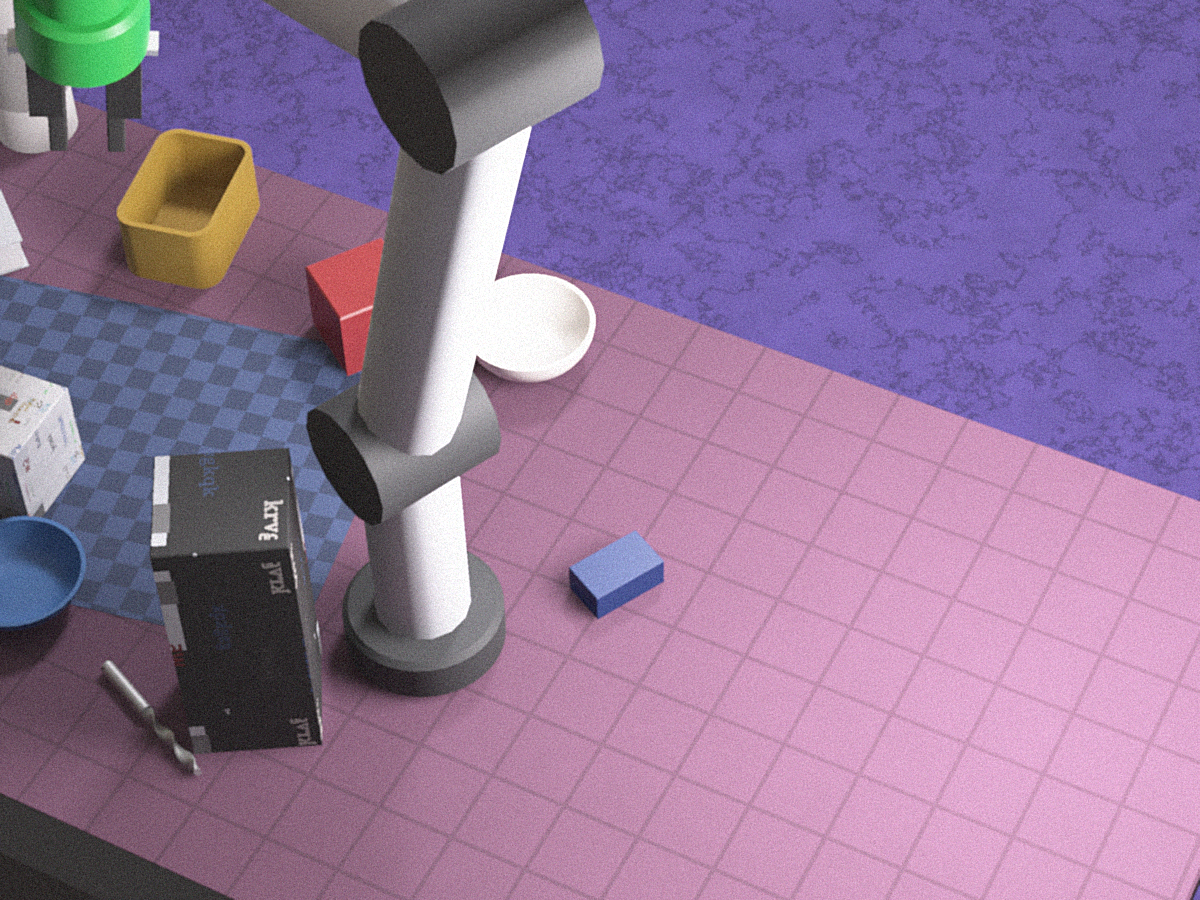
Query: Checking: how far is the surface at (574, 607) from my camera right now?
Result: 1.76 m.
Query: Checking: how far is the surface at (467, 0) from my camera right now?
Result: 1.24 m.
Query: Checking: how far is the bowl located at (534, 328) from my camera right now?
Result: 1.91 m.
